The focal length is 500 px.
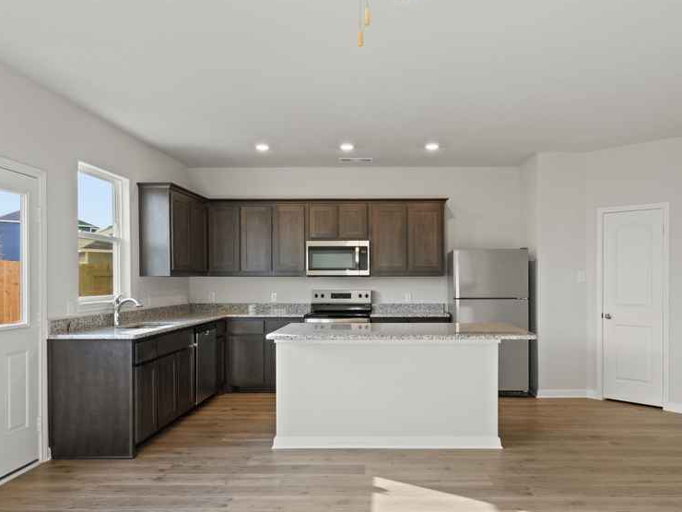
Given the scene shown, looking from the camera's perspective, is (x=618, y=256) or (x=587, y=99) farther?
(x=618, y=256)

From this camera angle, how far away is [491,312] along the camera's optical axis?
5.32 metres

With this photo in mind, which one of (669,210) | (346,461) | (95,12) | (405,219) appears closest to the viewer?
(95,12)

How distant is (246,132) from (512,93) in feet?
7.71

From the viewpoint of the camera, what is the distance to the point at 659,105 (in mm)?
3821

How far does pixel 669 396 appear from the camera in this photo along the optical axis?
4.67 metres

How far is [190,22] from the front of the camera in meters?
2.68

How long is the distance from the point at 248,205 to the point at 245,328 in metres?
1.43

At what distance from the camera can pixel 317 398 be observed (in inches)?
148

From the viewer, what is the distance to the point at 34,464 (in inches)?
135

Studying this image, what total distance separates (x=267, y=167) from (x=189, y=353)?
257 cm

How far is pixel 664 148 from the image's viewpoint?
4.77 meters

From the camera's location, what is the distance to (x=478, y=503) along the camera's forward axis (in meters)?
2.73

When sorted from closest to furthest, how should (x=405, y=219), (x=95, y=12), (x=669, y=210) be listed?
1. (x=95, y=12)
2. (x=669, y=210)
3. (x=405, y=219)

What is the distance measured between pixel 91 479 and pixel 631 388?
4806mm

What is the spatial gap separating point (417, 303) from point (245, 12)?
4149 millimetres

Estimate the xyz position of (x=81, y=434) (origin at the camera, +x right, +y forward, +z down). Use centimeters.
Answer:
(-181, 356, 125)

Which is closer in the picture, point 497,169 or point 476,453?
point 476,453

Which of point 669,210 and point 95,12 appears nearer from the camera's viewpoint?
point 95,12

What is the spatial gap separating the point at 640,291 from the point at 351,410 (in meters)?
3.22

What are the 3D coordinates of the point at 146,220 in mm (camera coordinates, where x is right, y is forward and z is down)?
(-1852, 4895, -330)

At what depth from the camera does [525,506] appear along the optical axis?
267 centimetres

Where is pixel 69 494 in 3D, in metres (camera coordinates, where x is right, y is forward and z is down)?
(-1.59, 2.97, 1.39)
